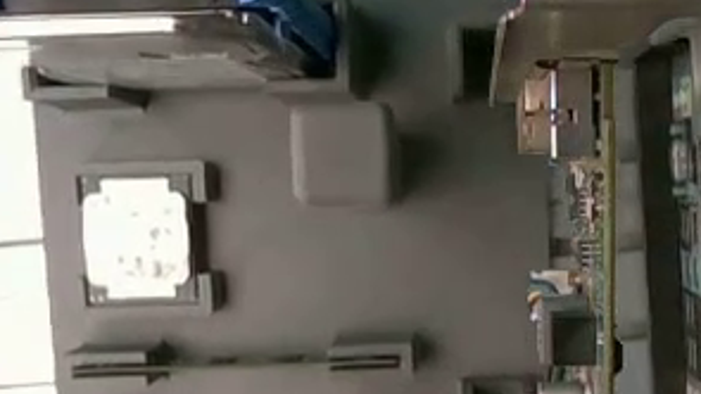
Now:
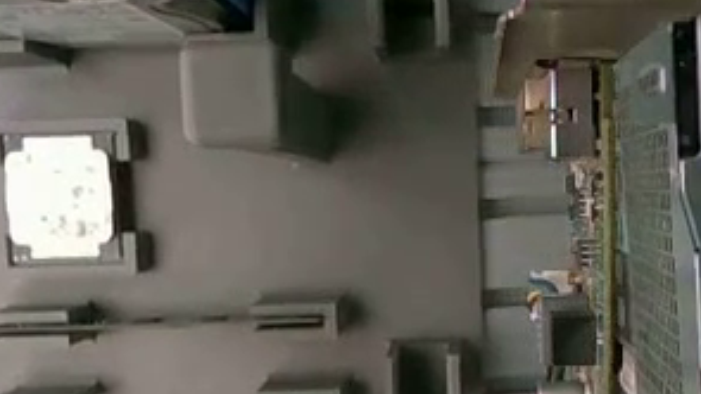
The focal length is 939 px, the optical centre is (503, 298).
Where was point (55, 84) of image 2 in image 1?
[132, 126]
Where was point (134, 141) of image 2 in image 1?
[209, 183]
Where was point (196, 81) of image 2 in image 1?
[306, 142]
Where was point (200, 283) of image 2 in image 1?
[273, 322]
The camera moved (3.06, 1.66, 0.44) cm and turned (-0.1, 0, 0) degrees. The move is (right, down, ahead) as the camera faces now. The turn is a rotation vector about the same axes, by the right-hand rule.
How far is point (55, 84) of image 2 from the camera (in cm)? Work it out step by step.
Match in image 1: (132, 126)
Lens distortion: small
Without the rotation = (132, 126) rotated by (0.1, 0, 0) degrees = (132, 124)
Parallax in x = 132 - 55 = 77 px
Pixels from centre = 132 - 503 = -371 px
Depth = (focal length * move right - pixels from centre * move ahead) / parallax = (939 * 3.06 - (-371) * 0.44) / 77 = (2873.34 - (-163.24)) / 77 = 3036.58 / 77 = 39.4 cm
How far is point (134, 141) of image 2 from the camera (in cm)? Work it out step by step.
Match in image 1: (209, 183)
Lens distortion: small
Without the rotation = (209, 183) rotated by (0.1, 0, 0) degrees = (209, 181)
Parallax in x = 209 - 134 = 75 px
Pixels from centre = 209 - 503 = -294 px
Depth = (focal length * move right - pixels from centre * move ahead) / parallax = (939 * 3.06 - (-294) * 0.44) / 75 = (2873.34 - (-129.36)) / 75 = 3002.7 / 75 = 40.0 cm
